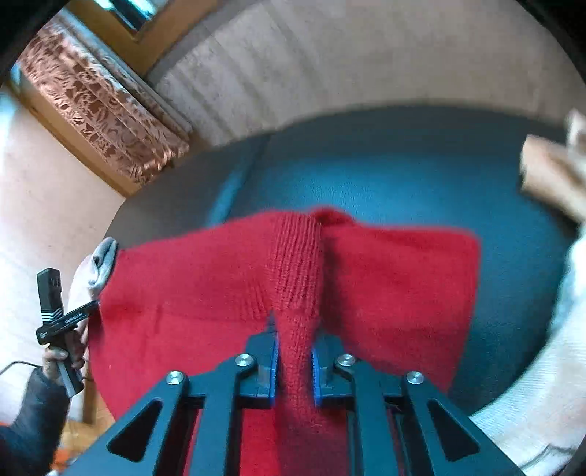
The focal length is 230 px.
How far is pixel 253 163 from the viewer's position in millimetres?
302

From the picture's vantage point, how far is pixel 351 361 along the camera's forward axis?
0.252 feet

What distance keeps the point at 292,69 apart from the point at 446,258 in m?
0.521

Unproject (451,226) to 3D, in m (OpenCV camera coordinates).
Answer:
(0.117, -0.020, 0.133)

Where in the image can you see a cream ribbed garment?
[542, 385]

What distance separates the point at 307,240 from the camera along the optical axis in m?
0.133

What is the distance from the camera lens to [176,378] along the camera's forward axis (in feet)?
0.212

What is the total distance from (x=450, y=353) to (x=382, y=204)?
124 mm

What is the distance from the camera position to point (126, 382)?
0.537ft

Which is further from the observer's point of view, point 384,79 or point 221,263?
point 384,79

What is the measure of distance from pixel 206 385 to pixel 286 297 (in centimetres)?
6.0

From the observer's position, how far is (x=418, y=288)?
11.6cm

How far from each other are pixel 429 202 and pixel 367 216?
54 mm

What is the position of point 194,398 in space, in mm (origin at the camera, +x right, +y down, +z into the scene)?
(-34, 51, 62)

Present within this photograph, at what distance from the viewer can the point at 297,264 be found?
12.4 centimetres

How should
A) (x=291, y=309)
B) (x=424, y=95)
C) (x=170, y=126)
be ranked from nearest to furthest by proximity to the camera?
(x=291, y=309) → (x=424, y=95) → (x=170, y=126)

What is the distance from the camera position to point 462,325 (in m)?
0.097

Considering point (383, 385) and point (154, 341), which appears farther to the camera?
point (154, 341)
